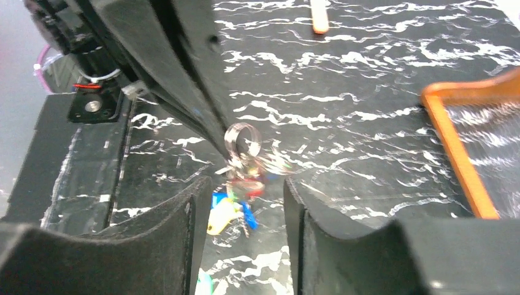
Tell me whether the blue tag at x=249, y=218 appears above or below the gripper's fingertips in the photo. below
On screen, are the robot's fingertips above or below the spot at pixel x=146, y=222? above
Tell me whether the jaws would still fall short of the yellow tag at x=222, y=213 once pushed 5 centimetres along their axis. yep
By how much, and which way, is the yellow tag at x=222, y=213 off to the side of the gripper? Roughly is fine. left by 4 centimetres
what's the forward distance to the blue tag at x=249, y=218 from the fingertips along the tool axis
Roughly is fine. approximately 6 centimetres
